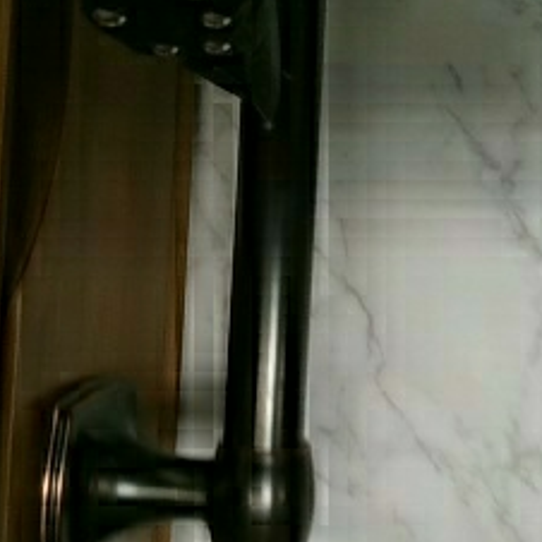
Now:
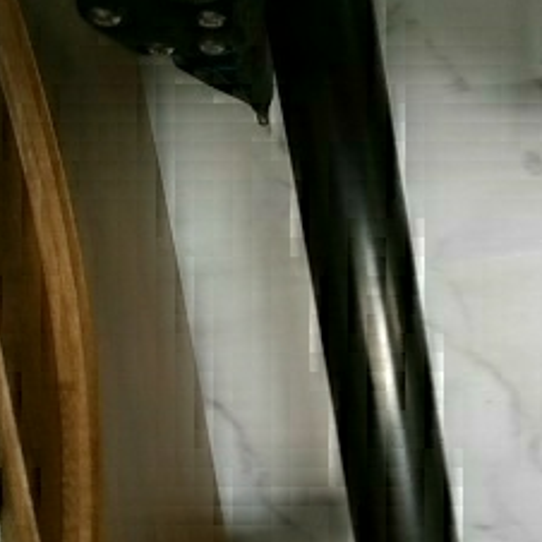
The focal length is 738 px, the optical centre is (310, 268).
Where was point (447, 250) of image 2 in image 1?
out of view
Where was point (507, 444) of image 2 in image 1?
out of view
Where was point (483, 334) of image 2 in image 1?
out of view
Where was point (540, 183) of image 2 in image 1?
out of view
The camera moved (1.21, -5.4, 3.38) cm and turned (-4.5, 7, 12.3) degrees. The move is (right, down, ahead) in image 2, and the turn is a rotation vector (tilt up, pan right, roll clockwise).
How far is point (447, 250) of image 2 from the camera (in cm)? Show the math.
Match in image 1: out of view, so can't triangulate
Estimated depth: about 22.6 cm
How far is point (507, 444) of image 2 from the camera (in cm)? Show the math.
Match in image 1: out of view, so can't triangulate
Estimated depth: about 23.0 cm
